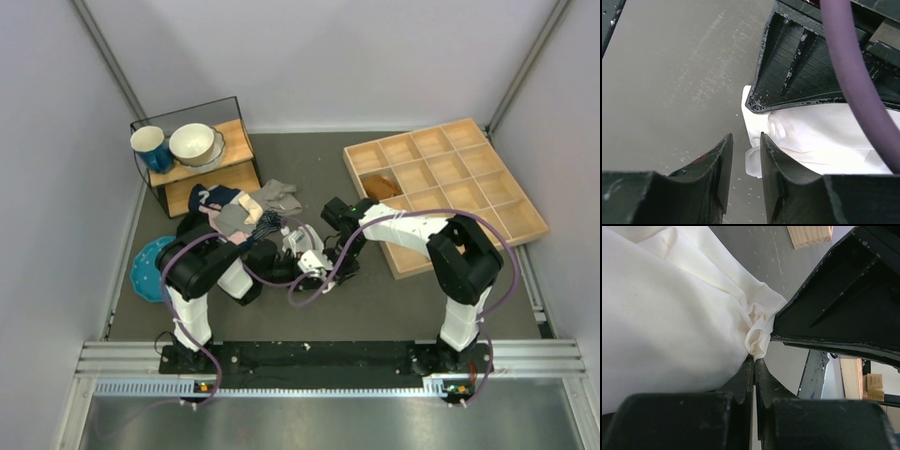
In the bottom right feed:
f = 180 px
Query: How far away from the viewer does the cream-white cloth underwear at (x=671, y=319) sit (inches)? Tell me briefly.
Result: 3.6 inches or so.
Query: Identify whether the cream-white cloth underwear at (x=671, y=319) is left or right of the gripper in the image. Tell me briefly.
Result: My answer: left.
